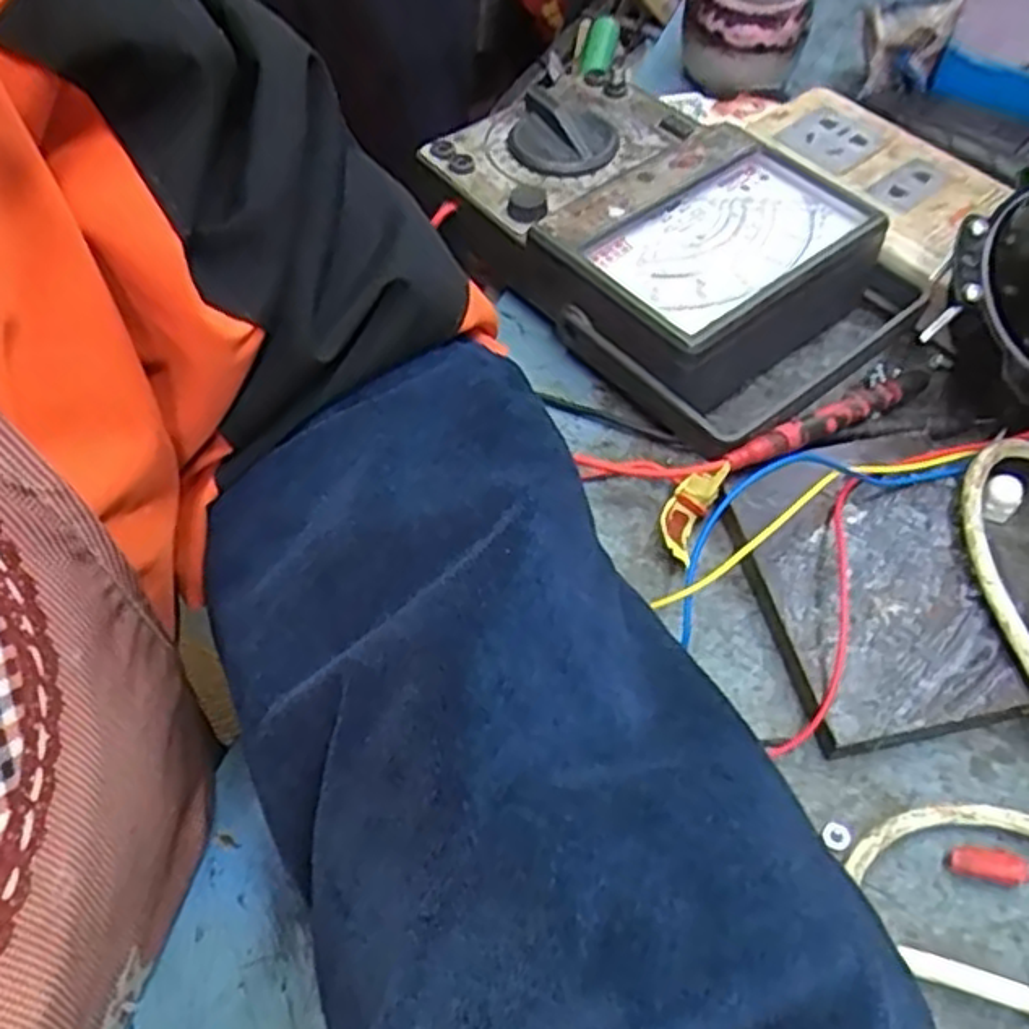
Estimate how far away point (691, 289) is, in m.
0.348
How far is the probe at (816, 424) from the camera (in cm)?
33.2
